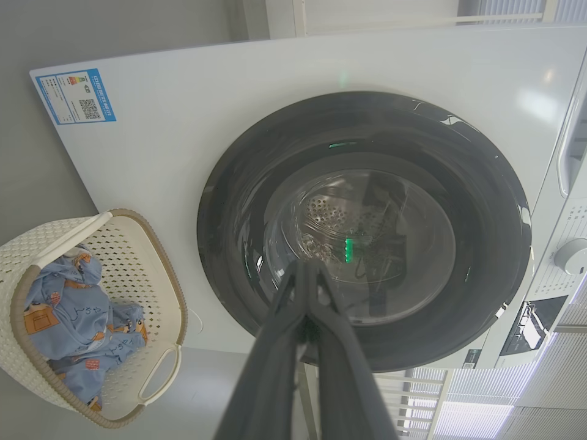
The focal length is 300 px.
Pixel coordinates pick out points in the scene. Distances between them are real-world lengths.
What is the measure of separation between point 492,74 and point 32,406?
752 mm

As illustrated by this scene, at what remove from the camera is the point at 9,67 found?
42.8 centimetres

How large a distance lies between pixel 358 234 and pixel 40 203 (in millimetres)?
488

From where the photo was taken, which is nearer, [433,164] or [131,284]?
[433,164]

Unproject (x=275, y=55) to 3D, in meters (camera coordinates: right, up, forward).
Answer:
(-0.020, 0.191, 0.360)

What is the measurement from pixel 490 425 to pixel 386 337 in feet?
8.231

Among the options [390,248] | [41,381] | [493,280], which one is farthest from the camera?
[390,248]

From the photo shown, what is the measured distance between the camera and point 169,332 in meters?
0.570

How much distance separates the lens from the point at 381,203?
0.459 m

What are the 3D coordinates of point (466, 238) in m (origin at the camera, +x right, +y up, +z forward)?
(0.246, -0.027, 0.410)

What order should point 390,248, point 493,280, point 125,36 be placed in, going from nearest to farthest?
point 493,280, point 390,248, point 125,36

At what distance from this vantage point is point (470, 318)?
44.5 cm

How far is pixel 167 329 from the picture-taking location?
572 mm

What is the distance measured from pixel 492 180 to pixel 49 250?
51.1 cm

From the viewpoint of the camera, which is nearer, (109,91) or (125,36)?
(109,91)

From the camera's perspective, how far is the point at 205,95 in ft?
1.303

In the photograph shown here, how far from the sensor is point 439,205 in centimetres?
41.0

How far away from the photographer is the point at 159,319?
0.579 meters

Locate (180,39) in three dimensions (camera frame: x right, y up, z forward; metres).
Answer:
(-0.285, 0.457, 0.796)

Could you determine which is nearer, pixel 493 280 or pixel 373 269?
pixel 493 280

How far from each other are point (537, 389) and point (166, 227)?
8.422 feet

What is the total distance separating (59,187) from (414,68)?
0.541 meters

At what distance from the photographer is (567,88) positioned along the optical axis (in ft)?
1.046
